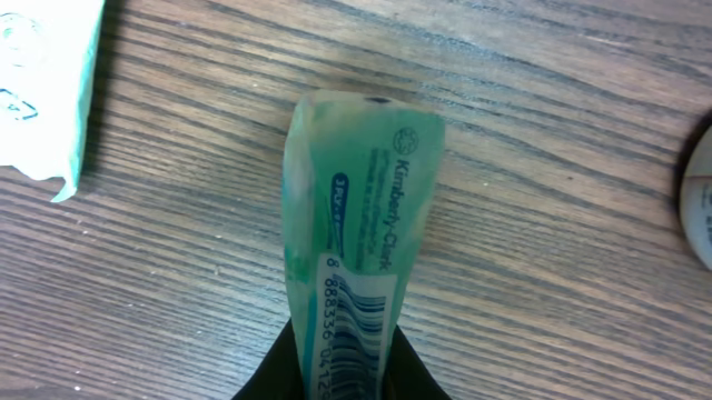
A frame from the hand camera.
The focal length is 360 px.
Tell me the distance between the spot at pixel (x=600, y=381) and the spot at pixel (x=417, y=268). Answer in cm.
About 7.6 centimetres, straight-line.
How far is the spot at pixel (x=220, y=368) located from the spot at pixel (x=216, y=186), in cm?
~6.8 centimetres
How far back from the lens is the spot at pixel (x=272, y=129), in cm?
Its depth is about 11.3 centimetres.
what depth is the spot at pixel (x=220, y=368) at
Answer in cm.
The spot at pixel (x=220, y=368) sits about 13.1 centimetres away.
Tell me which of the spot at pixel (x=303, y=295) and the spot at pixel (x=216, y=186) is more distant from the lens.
The farther one is the spot at pixel (x=216, y=186).
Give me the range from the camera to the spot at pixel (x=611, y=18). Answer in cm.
That's 10.1 centimetres.
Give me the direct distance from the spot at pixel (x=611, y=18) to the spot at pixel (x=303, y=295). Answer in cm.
My estimate is 11.3 centimetres.
